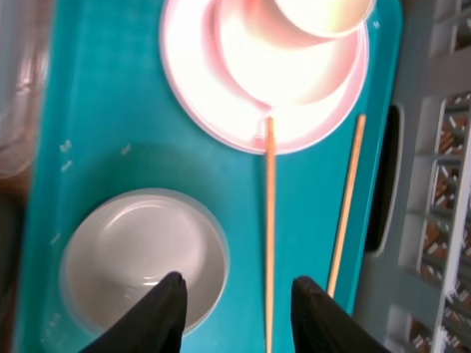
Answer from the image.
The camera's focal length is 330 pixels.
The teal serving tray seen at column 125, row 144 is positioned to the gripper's left.
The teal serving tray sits 278 mm from the camera.
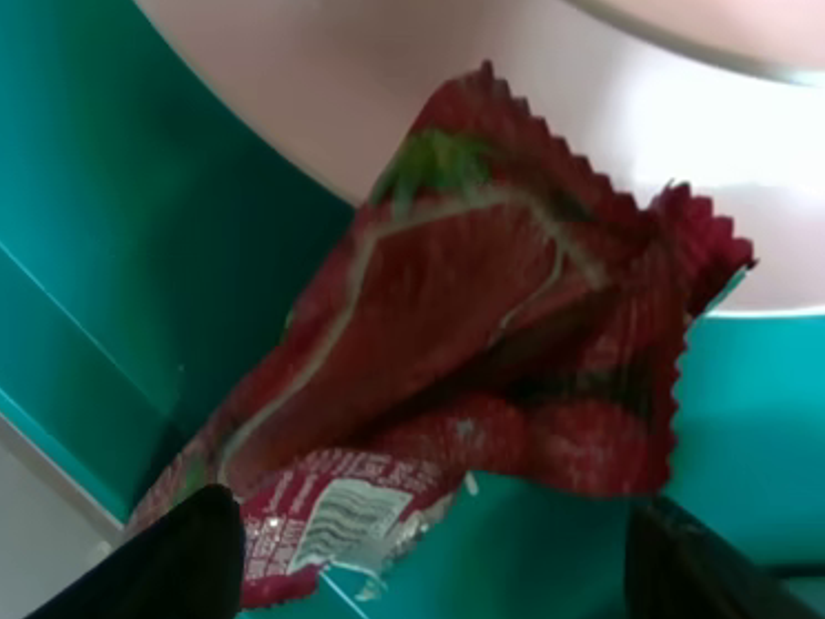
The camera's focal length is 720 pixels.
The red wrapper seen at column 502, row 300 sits 86 mm from the camera.
